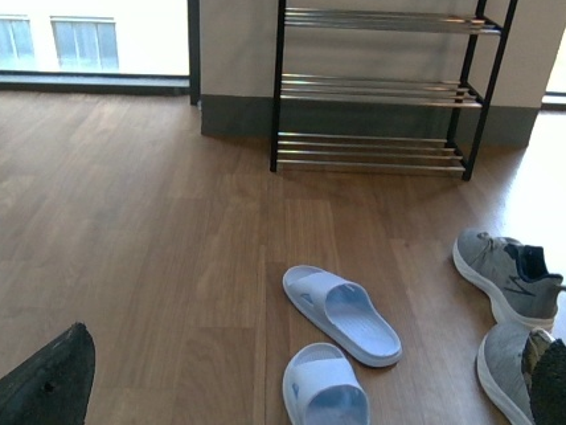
Q: Given the spot at pixel (x=49, y=242) and the spot at pixel (x=311, y=317), return the one farther from the camera.
A: The spot at pixel (x=49, y=242)
Q: Quick sanity check: the spot at pixel (x=48, y=150) more than 710 mm out from the camera? Write 1 for yes and 0 for no.
A: 1
Q: Give me the depth of the spot at pixel (x=377, y=383). (in mm) A rough figure will do.
A: 748 mm
